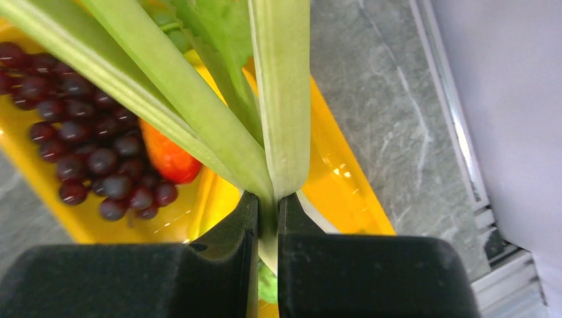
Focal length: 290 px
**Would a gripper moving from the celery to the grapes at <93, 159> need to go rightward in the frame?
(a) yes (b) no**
(b) no

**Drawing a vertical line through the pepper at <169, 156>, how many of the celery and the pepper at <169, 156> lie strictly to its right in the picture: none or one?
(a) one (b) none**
(a) one

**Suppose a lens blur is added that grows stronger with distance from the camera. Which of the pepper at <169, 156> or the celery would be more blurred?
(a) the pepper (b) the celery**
(a) the pepper

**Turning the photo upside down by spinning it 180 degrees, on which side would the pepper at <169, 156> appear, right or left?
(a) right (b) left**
(a) right

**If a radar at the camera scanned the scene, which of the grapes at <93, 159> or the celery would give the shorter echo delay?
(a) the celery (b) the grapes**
(a) the celery

